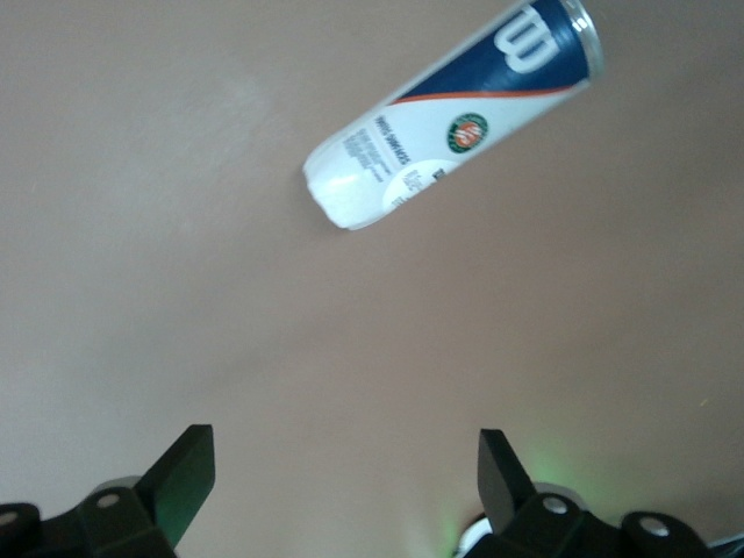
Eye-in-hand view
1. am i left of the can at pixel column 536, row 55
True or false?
True.
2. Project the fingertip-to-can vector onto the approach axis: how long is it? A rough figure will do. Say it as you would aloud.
Fourteen centimetres.
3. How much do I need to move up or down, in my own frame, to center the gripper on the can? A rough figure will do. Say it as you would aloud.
Up twenty centimetres.
